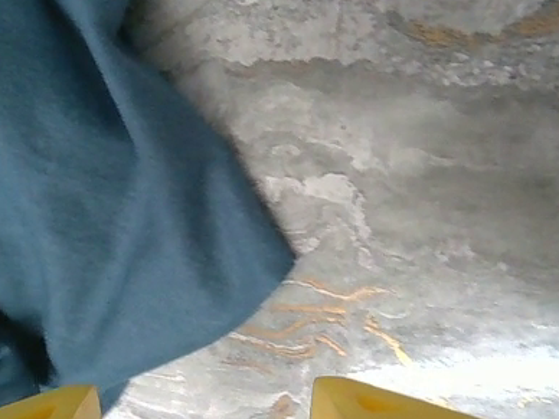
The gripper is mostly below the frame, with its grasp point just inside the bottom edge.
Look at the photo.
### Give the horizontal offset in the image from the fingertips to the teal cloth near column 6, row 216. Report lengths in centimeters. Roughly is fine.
5 to the left

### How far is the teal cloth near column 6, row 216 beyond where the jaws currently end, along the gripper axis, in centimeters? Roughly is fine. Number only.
6

